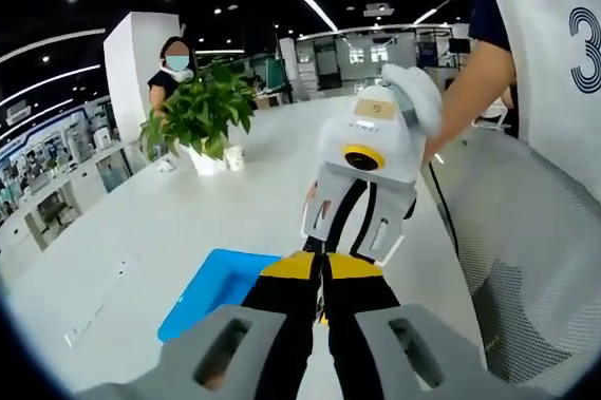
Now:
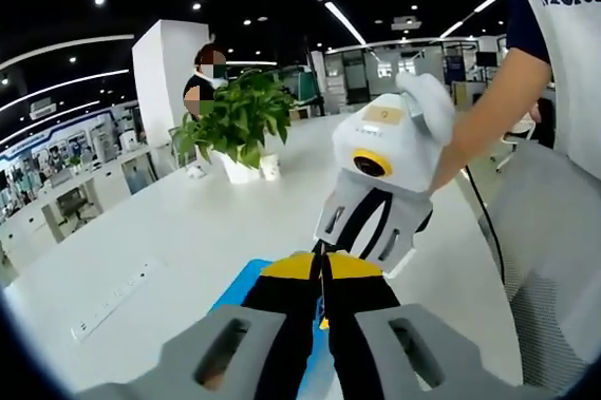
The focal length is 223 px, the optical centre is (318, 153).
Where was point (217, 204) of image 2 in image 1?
[185, 197]
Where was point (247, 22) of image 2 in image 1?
[218, 11]
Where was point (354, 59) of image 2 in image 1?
[325, 45]
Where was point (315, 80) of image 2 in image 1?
[283, 68]
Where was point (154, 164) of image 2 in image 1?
[128, 160]
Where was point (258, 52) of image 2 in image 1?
[229, 40]
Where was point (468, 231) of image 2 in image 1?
[430, 218]
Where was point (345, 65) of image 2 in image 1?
[317, 52]
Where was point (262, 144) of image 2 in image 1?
[225, 135]
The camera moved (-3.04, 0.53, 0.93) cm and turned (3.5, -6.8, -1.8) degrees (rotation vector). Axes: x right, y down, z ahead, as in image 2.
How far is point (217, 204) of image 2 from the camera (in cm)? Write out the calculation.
Same point in image 1: (185, 197)
Lens distortion: too large to triangulate
Depth by eye: about 56.6 cm
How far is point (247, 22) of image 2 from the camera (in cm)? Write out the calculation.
Same point in image 1: (218, 11)
Lens distortion: too large to triangulate
Depth by eye: about 363.4 cm
